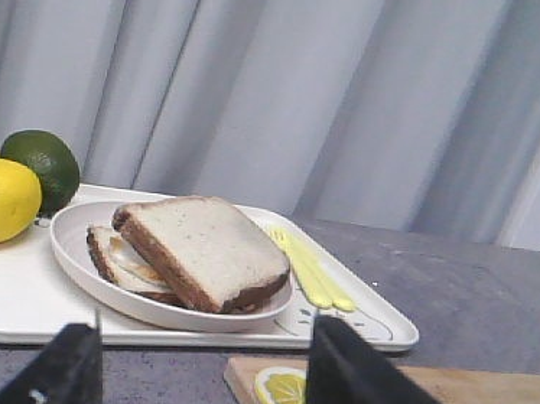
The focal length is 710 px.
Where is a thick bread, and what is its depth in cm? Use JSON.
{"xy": [218, 260], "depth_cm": 52.6}
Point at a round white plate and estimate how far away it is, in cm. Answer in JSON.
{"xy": [71, 224], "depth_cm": 58.2}
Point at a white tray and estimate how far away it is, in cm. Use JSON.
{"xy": [9, 295], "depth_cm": 48.0}
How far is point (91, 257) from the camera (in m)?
0.56
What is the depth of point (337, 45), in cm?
79.9
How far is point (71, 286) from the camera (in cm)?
51.8
